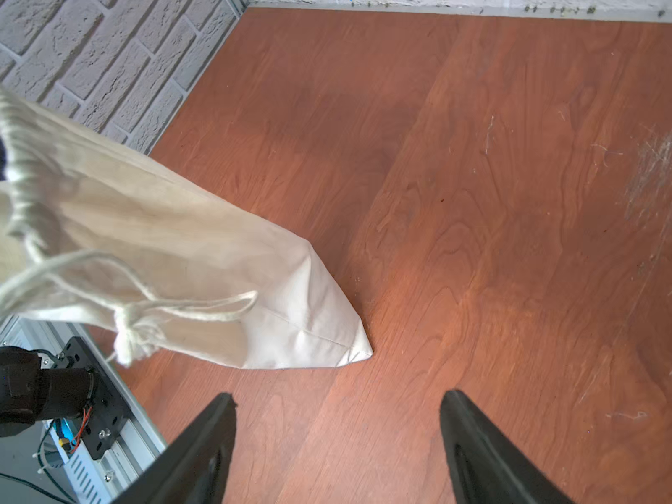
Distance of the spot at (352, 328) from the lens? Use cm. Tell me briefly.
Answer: Relative to the camera, the spot at (352, 328) sits at a depth of 30.0 centimeters.
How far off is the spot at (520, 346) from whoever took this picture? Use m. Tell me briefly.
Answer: The distance between the lens and the spot at (520, 346) is 0.273 meters.
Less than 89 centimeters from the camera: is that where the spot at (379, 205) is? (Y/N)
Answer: Y
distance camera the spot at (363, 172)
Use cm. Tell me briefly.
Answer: The distance from the camera to the spot at (363, 172) is 40.0 centimeters.
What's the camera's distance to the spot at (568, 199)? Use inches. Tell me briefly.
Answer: Along the camera's viewing axis, the spot at (568, 199) is 11.7 inches out.
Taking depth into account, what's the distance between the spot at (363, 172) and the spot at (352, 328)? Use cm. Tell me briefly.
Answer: From the spot at (363, 172) to the spot at (352, 328) it is 20.8 centimeters.
